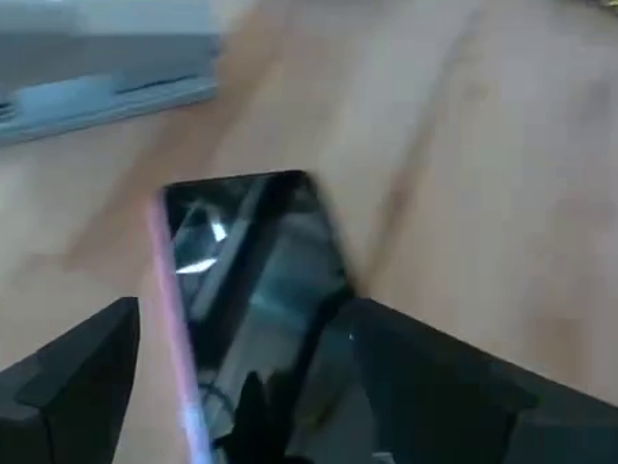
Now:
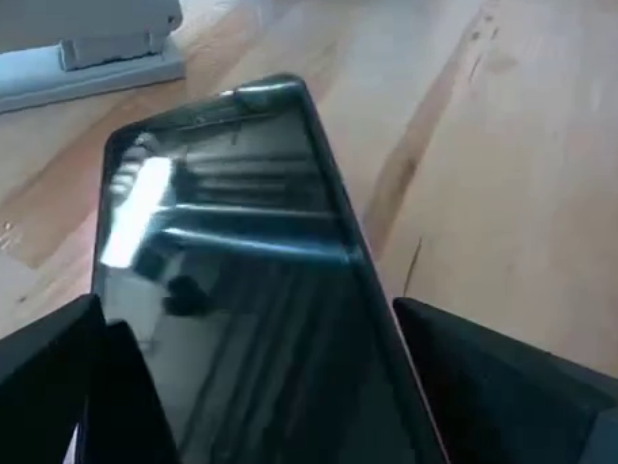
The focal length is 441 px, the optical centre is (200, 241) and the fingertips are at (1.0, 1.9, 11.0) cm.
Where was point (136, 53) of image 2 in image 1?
[176, 77]
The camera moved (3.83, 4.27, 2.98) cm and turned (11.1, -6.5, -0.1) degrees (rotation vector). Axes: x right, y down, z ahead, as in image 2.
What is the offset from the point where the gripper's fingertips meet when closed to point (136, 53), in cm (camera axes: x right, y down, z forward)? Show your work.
Match in image 1: (176, 77)
Lens distortion: small
With the camera's turn undone = (176, 77) rotated by (-11.1, 6.5, 0.1) degrees = (226, 169)
Parallax in y = 169 − 53 = 116 px
Pixels from centre = 169 − 241 = -72 px
Depth = (focal length × move down − pixels from centre × move ahead) / parallax = (441 × 4.27 − (-72) × 2.98) / 116 = (1883.07 − (-214.56)) / 116 = 2097.63 / 116 = 18.1 cm
Right of the camera = (x − centre x) × depth / focal length = (136 − 200) × 18.1 / 441 = -2.6 cm
Down from the camera = (y − centre y) × depth / focal length = (53 − 241) × 18.1 / 441 = -7.7 cm
Offset = (right, down, depth) − fingertips = (-2.6, -7.7, 18.1) − (1.0, 1.9, 11.0) = (-3.6, -9.6, 7.1) cm
Would closing now pinch that exact spot? no
